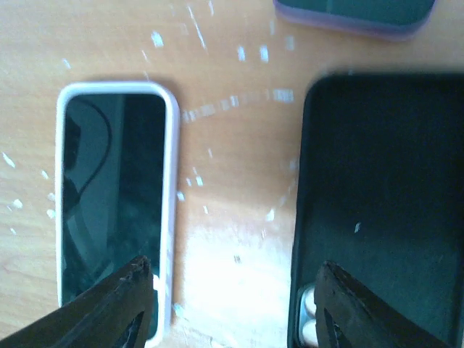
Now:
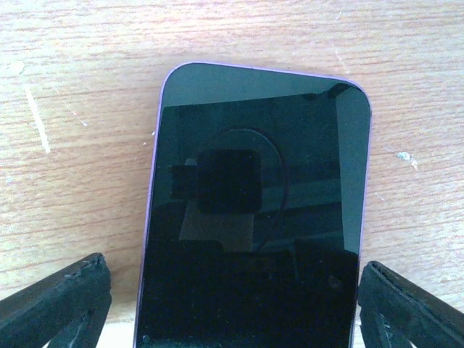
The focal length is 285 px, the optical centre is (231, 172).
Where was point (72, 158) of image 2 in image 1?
out of view
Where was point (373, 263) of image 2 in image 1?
on the gripper
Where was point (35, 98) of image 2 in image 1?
out of view
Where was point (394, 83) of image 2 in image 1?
out of view
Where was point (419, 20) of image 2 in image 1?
out of view
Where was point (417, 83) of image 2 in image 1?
out of view
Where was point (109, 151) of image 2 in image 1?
out of view
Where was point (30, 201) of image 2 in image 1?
out of view
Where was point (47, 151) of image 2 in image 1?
out of view
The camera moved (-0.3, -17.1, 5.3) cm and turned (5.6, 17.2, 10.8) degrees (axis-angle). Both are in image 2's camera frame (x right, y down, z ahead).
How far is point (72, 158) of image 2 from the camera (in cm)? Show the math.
In image 1: out of view, so can't triangulate
Estimated depth ≈ 9.8 cm
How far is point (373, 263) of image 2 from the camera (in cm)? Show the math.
In image 1: it moves with the camera, so can't triangulate
Estimated depth ≈ 8.9 cm
